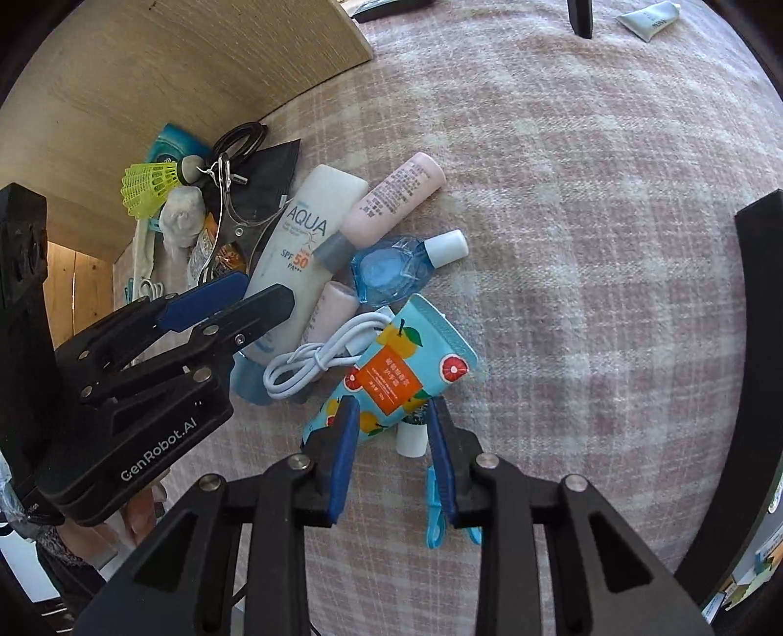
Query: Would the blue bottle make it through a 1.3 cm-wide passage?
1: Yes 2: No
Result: 2: No
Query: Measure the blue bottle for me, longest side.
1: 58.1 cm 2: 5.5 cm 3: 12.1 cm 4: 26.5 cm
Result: 2: 5.5 cm
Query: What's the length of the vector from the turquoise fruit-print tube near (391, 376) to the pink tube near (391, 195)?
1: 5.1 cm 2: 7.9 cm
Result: 2: 7.9 cm
